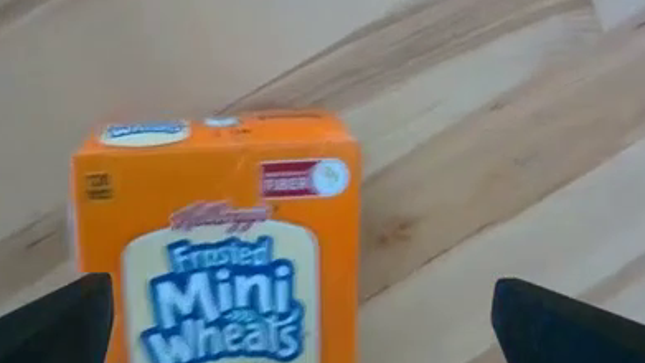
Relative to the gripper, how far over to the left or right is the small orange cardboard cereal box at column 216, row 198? Left by 0.8 in
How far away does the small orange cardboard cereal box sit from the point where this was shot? 5.2 in
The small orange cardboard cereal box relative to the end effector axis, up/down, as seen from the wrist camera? Up by 0.5 in
